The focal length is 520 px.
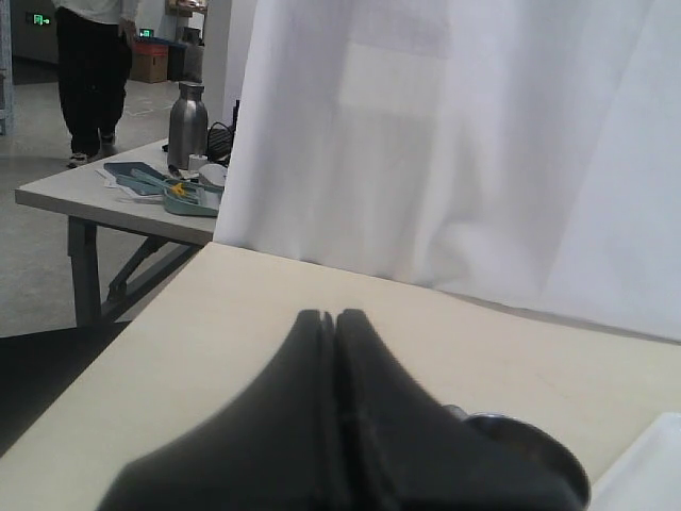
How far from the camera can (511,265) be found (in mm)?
674

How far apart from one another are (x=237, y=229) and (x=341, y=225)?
152 millimetres

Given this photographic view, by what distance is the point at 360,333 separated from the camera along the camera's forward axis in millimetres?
102

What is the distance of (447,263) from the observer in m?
0.695

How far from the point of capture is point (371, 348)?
9.6 centimetres

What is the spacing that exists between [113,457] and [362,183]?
442mm

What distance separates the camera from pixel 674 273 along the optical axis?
654 mm

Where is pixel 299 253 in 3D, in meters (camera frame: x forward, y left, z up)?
(0.752, 0.055, -0.032)

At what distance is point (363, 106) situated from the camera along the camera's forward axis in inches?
26.84

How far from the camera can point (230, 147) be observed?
1.250 meters

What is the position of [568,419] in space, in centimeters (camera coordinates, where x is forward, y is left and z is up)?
(49.7, -21.7, -17.7)

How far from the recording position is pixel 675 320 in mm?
670

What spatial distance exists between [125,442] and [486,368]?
0.354 m

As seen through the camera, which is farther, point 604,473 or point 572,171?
point 572,171

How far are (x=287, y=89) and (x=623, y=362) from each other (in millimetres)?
529

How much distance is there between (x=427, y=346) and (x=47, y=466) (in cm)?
37.0

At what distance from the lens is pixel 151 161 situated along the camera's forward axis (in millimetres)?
1170

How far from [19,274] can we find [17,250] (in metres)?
0.200

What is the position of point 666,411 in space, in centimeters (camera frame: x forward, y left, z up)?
(53.6, -33.3, -18.2)

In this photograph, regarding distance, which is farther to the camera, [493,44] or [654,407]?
[493,44]

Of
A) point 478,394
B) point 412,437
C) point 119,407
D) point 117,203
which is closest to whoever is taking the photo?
point 412,437

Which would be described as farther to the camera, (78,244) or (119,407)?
(78,244)

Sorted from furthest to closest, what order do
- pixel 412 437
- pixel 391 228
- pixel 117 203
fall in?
pixel 117 203, pixel 391 228, pixel 412 437
